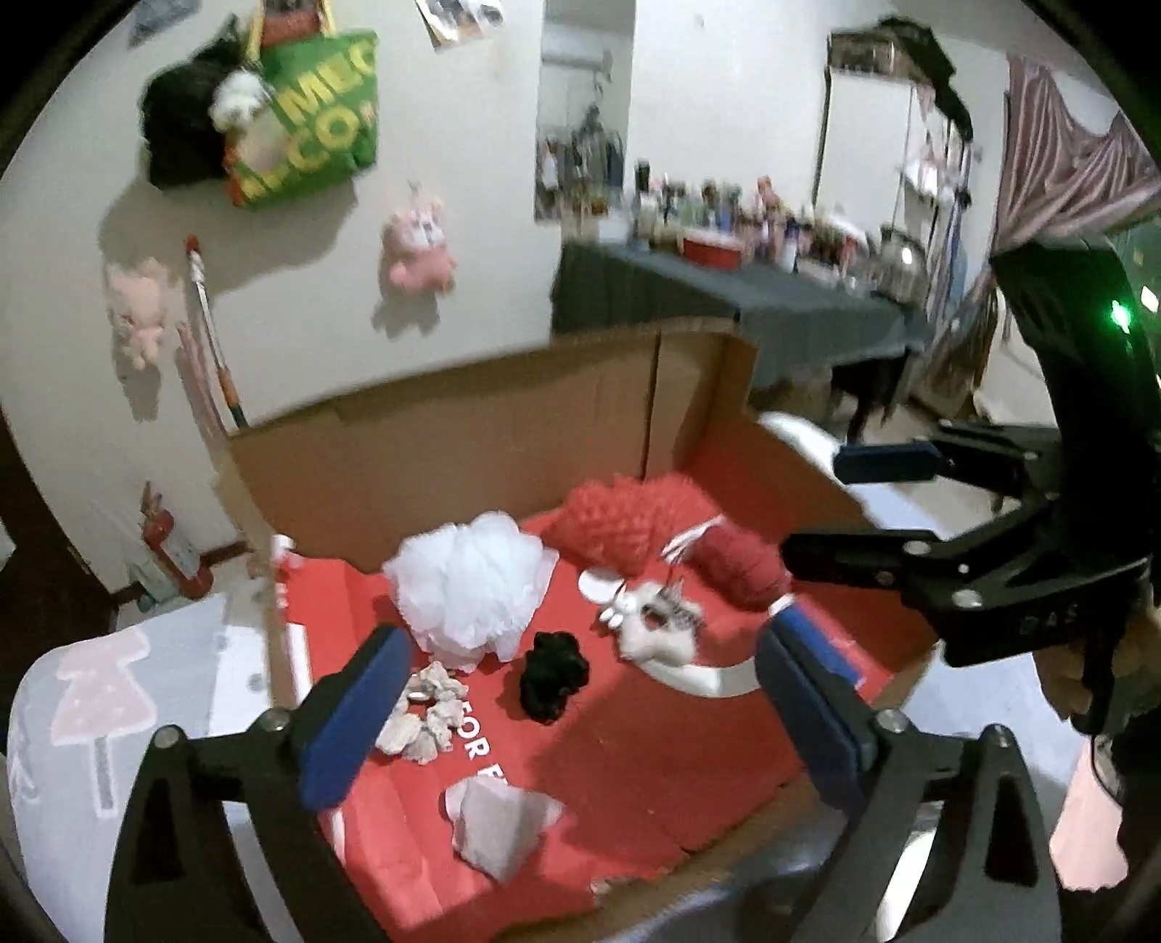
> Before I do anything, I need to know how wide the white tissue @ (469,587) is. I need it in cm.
Close to 7.9 cm.
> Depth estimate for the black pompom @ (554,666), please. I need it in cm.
About 21.2 cm.
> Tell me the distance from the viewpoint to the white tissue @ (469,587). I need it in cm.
Depth: 22.0 cm.
